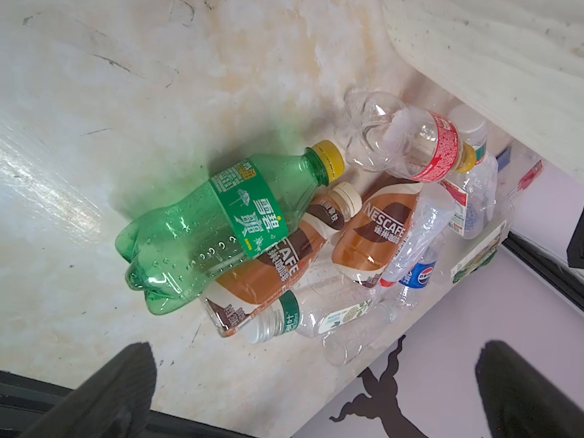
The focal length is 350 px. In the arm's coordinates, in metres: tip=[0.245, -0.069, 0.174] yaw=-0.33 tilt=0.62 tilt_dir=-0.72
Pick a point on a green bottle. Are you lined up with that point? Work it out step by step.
Green bottle: at (189, 241)
Going straight down, the gripper lands at: (148, 98)
Offset right in the picture ≈ -0.007 m, ignoring height (the point only appears right of the landing spot because of the viewpoint)
Offset up in the picture ≈ -0.071 m
Picture right, in the arm's axes = (cos(yaw), sin(yaw)) = (cos(-0.33), sin(-0.33)) = (0.946, -0.324)
Picture up, in the arm's axes = (-sin(yaw), cos(yaw)) = (0.324, 0.946)
Move = offset right * picture right + offset up * picture up = -0.007 * (0.946, -0.324) + (-0.071) * (0.324, 0.946) = (-0.030, -0.065) m
New position = tip + move = (0.245, -0.069) + (-0.030, -0.065) = (0.215, -0.134) m
Length of the move = sqrt((-0.030)^2 + (-0.065)^2) = 0.072 m
Lined up (within 0.02 m)? 0.072 >= 0.02, so no
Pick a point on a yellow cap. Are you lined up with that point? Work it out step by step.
Yellow cap: at (326, 151)
Going straight down, the gripper lands at: (148, 98)
Offset right in the picture ≈ 0.106 m
Offset up in the picture ≈ -0.060 m
Picture right, in the arm's axes = (cos(yaw), sin(yaw)) = (cos(-0.33), sin(-0.33)) = (0.946, -0.324)
Picture up, in the arm's axes = (-sin(yaw), cos(yaw)) = (0.324, 0.946)
Move = offset right * picture right + offset up * picture up = 0.106 * (0.946, -0.324) + (-0.060) * (0.324, 0.946) = (0.081, -0.091) m
New position = tip + move = (0.245, -0.069) + (0.081, -0.091) = (0.326, -0.160) m
Length of the move = sqrt(0.081^2 + (-0.091)^2) = 0.122 m
Lined up (within 0.02 m)? 0.122 >= 0.02, so no
